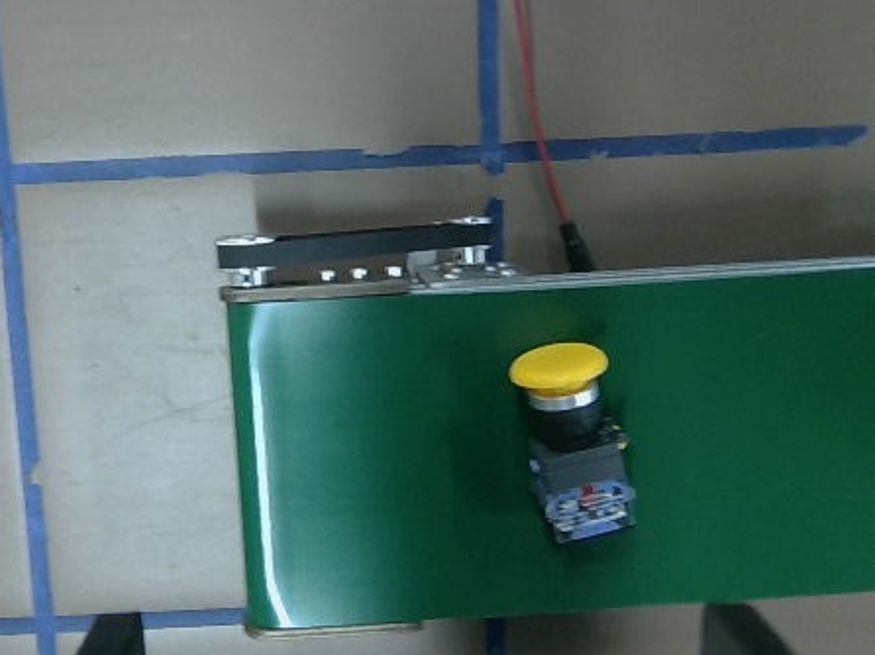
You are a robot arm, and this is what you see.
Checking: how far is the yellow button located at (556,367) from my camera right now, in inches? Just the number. 14.8
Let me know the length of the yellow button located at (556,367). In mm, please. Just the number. 38
